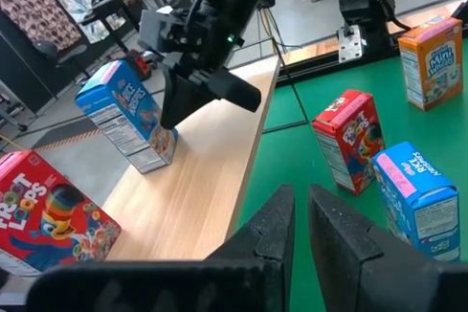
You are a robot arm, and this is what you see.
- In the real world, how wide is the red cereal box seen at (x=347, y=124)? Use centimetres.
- 8.1 cm
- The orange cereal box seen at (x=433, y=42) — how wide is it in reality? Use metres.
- 0.085 m
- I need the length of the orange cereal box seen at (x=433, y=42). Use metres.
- 0.131 m
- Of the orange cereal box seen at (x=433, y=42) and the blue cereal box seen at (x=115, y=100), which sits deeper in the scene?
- The orange cereal box
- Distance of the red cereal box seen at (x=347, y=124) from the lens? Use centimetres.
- 36.7 cm
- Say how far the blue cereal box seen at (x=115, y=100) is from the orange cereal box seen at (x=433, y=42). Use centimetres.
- 41.7 cm
